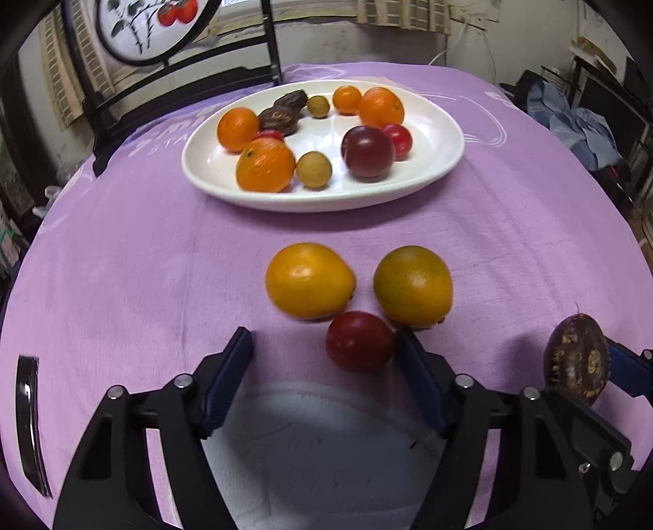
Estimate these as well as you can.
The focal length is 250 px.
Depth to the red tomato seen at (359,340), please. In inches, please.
4.0 in, roughly.

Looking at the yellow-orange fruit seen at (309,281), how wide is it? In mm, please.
Maybe 40 mm.

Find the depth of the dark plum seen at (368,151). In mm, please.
153 mm or so.

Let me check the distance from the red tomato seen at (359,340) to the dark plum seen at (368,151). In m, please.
~0.121 m

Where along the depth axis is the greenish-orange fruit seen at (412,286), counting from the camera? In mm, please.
That's 101 mm.

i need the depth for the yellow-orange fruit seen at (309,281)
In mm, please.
The depth is 106 mm.

